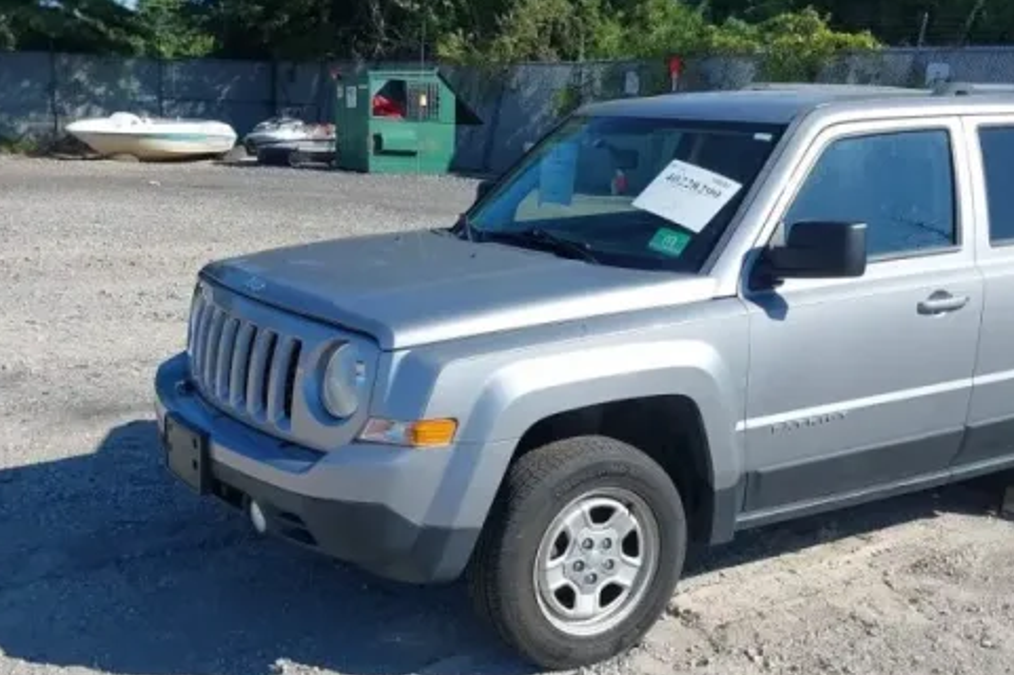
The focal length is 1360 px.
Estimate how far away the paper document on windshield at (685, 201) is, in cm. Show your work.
Edge pixels: (630, 206), (740, 183)
Actual span ≈ 40.4 cm
Span in the image = √((740 − 630)² + (206 − 183)²) = 112 px
Depth = focal length × actual span / span in the image = 1360 × 40.4 / 112 = 490.6 cm
